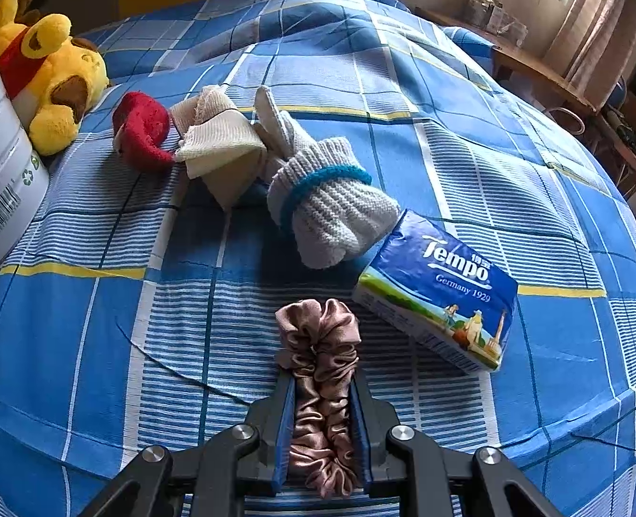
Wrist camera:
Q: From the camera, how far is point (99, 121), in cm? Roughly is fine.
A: 22 cm
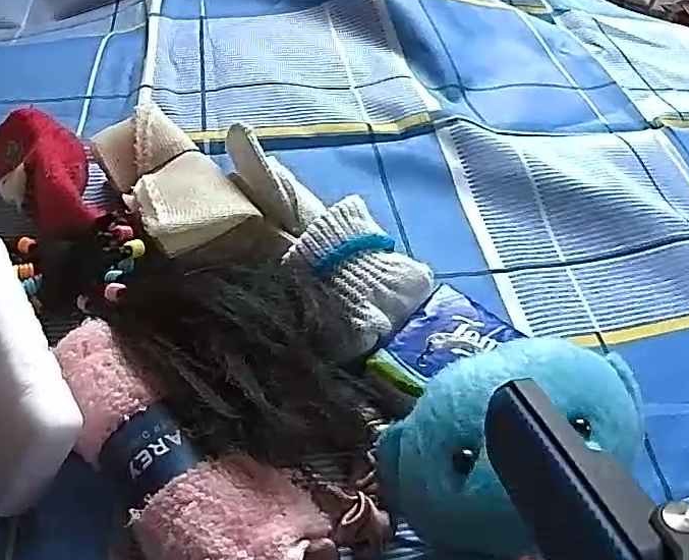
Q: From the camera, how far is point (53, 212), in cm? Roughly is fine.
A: 25 cm
